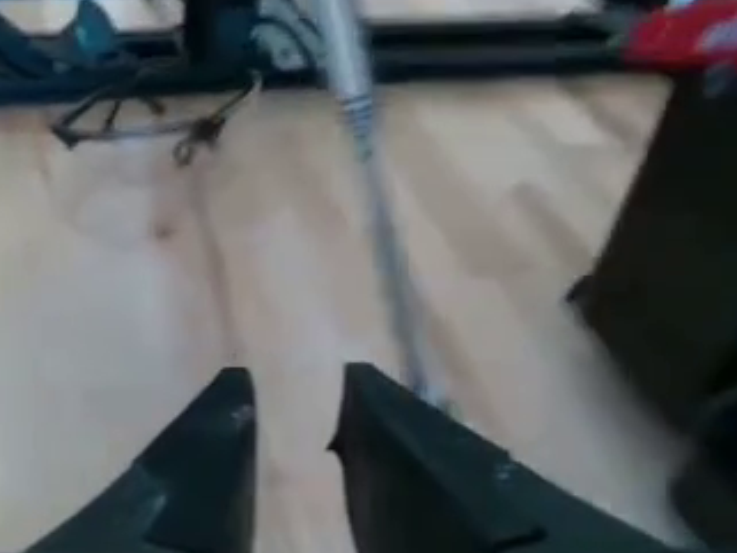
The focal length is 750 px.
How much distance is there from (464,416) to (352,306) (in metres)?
0.082

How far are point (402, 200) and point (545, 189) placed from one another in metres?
0.097

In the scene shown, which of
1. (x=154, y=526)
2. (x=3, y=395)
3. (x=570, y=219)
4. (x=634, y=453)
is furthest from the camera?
(x=570, y=219)

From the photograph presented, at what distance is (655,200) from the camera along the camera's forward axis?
345 millimetres

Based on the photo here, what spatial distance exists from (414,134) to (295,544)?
1.065 ft

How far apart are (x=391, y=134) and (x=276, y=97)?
8.9 centimetres

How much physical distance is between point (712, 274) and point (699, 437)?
0.065 meters

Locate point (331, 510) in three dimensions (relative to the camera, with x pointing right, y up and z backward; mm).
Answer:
(-16, -95, -304)

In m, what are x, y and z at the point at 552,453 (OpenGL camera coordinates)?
(0.079, -0.078, -0.348)

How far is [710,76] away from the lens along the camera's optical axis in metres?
0.309

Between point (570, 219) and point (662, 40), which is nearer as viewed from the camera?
point (662, 40)

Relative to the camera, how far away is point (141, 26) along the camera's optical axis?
553mm

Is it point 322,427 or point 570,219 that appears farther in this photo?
point 570,219

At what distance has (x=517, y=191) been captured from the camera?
0.501 metres

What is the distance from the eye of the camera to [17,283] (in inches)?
14.29

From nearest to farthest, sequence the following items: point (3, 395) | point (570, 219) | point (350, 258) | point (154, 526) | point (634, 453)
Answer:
point (154, 526) < point (3, 395) < point (634, 453) < point (350, 258) < point (570, 219)

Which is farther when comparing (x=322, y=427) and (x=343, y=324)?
(x=343, y=324)

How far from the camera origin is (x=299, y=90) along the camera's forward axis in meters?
0.557

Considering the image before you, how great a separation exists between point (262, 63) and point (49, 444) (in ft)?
1.102

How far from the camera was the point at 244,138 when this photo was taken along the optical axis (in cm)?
49.7

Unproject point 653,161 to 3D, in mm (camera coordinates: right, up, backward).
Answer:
(118, 49, -343)

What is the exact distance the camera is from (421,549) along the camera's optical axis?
0.243 ft

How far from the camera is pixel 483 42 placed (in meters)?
0.623
